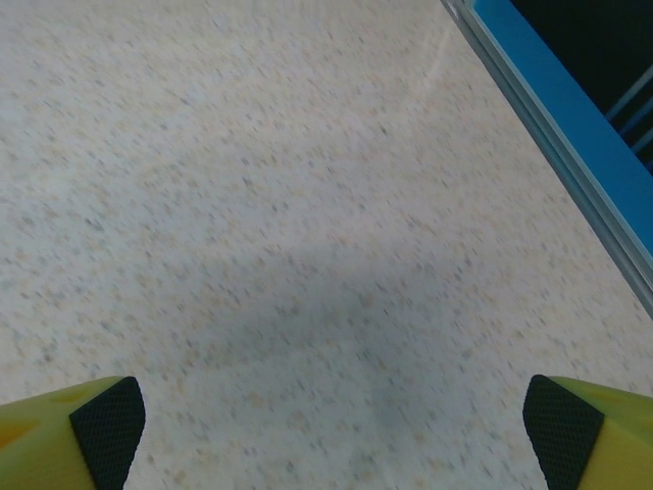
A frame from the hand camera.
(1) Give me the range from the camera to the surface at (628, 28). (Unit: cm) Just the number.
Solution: 30.2
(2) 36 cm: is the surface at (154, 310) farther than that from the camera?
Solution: No.
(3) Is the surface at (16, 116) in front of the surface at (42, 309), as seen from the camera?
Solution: No.
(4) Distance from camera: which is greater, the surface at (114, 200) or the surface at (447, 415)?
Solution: surface at (114, 200)
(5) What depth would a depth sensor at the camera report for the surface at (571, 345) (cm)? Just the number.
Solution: 21.4
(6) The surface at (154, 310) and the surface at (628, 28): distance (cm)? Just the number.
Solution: 38.7
